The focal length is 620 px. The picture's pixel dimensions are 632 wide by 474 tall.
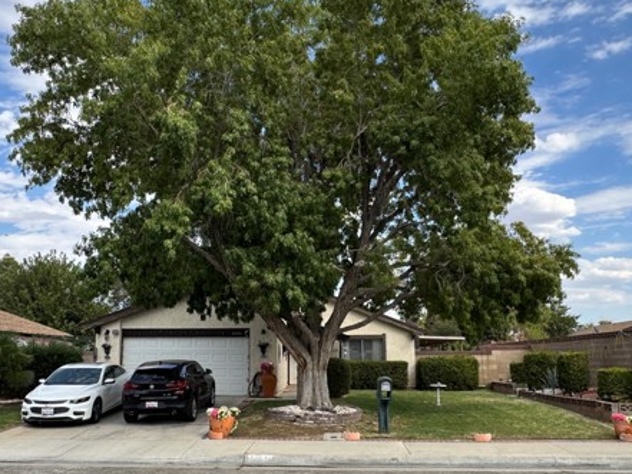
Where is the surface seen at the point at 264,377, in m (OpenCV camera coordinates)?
(-1.86, 5.06, 21.90)

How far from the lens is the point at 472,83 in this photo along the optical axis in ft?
42.9

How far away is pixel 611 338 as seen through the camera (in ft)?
66.9

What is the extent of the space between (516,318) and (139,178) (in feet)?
33.4

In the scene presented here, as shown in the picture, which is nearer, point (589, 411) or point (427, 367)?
point (589, 411)

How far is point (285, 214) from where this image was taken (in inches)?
509

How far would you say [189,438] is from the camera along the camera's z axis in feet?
42.0

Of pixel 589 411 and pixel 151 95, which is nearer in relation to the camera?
pixel 151 95

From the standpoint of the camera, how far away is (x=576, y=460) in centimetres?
1067

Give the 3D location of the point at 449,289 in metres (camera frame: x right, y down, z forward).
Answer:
(3.22, 1.30, 15.20)

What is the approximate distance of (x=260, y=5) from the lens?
46.2 ft

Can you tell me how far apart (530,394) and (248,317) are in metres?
10.9

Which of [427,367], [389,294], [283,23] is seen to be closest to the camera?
[283,23]

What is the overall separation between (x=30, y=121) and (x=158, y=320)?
1098 cm

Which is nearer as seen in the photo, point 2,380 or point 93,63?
point 93,63

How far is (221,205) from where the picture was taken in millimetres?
11818

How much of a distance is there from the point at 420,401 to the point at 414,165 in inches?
359

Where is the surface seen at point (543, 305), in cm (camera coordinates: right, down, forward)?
(590, 180, 1640)

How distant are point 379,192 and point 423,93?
2695 mm

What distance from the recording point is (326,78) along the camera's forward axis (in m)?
15.2

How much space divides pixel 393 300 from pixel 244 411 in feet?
17.4

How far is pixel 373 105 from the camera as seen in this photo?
1503 cm

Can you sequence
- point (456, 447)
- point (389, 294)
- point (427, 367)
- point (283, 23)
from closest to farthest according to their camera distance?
point (456, 447)
point (283, 23)
point (389, 294)
point (427, 367)
